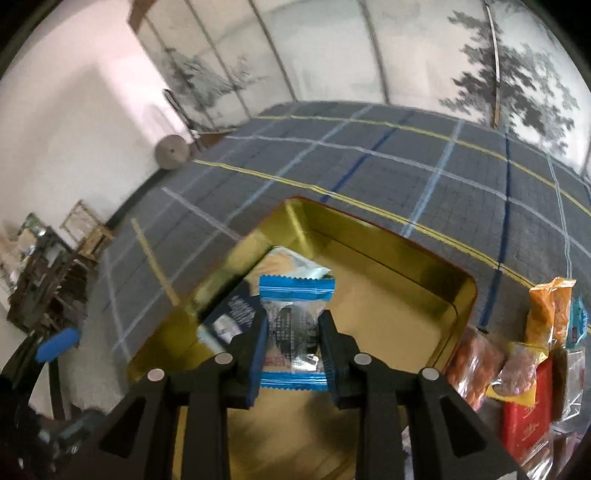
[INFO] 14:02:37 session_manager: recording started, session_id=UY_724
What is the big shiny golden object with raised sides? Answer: An open metal tin or tray
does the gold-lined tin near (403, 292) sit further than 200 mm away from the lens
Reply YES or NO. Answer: NO
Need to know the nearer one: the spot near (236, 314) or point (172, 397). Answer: The nearer to the camera, of the spot near (236, 314) and point (172, 397), is point (172, 397).
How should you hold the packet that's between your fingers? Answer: Gently, without crushing it
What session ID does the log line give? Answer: UY_724
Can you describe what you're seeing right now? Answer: My black gripper is at a clear and blue snack packet over a gold-coloured tin on a dark plaid cloth, with more wrapped snacks to the right.
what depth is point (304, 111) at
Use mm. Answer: In camera coordinates, point (304, 111) has a depth of 489 mm.
